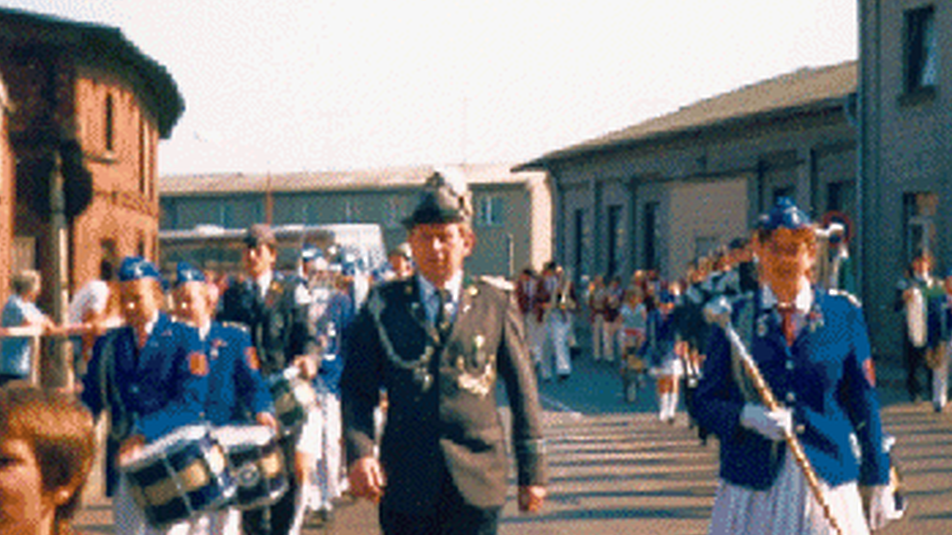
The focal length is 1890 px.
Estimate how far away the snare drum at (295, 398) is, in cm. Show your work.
Opposite edges: (285, 368), (301, 431)
Real size ≈ 33.2 cm
Size in pixels = √((301 − 285)² + (431 − 368)²) = 65 px
Distance = focal length × real size / size in pixels = 1890 × 33.2 / 65 = 965.4 cm
